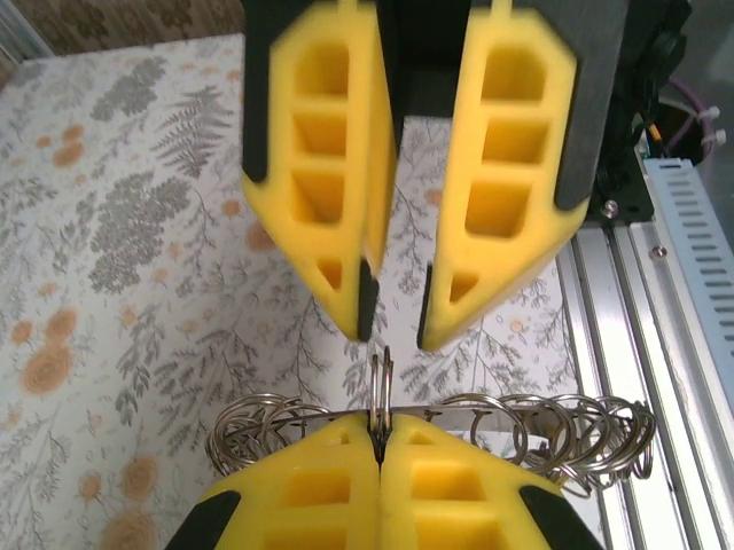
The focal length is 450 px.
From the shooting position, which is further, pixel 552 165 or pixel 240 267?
pixel 240 267

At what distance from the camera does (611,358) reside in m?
0.316

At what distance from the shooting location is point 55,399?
0.367 meters

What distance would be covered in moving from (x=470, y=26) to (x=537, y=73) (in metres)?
0.015

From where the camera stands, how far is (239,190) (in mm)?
457

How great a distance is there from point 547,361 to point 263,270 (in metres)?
0.247

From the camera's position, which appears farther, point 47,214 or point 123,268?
point 47,214

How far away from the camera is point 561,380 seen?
1.026ft

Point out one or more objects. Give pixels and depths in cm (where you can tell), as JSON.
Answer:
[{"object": "keyring", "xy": [574, 433]}, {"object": "flowered table", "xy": [103, 229], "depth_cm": 45.9}]

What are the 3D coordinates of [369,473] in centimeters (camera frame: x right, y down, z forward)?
(0.0, 3.0, 6.8)

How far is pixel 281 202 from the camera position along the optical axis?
87mm

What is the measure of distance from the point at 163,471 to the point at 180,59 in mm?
530

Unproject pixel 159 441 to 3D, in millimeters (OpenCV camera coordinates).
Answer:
(-159, 125, 335)

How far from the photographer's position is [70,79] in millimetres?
621

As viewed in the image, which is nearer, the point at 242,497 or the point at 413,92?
the point at 242,497

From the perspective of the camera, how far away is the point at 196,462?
0.323 meters

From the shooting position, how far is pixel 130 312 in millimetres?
400
